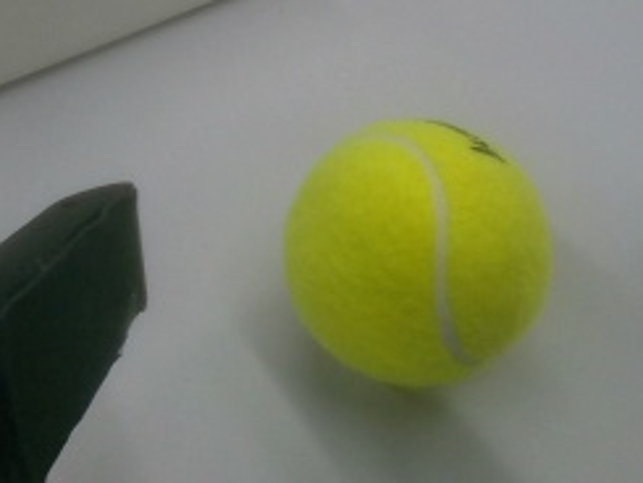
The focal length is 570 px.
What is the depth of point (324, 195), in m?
0.13
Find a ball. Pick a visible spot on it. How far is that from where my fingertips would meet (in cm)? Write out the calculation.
Where the fingertips would meet: pixel (387, 211), depth ≈ 11.2 cm
Ball: pixel (418, 248), depth ≈ 11.7 cm
Forward = object depth - fingertip depth = 11.7 - 11.2 = 0.5 cm
Right of the fingertips ≈ 0.7 cm
Down from the fingertips ≈ 0.8 cm
Straight-line distance = √(forward² + right² + down²) = √(0.5² + 0.7² + 0.8²) = 1.2 cm
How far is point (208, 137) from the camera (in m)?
0.23
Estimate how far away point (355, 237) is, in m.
0.12
